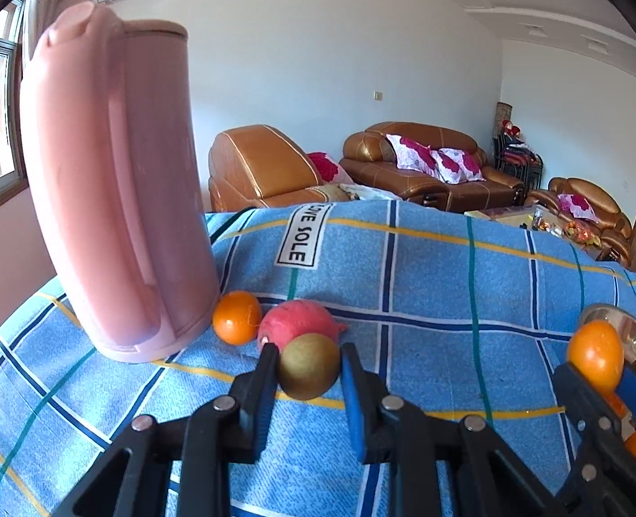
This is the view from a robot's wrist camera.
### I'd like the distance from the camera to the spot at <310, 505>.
Estimated at 9.4 centimeters.

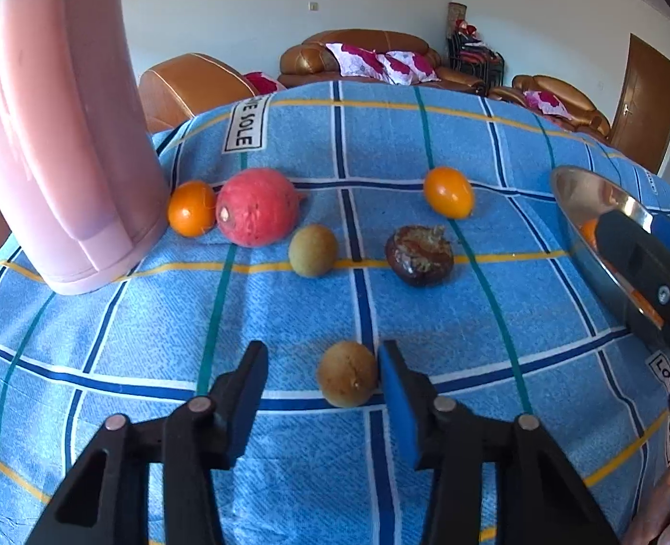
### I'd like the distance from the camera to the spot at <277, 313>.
Estimated at 14.6 centimeters.

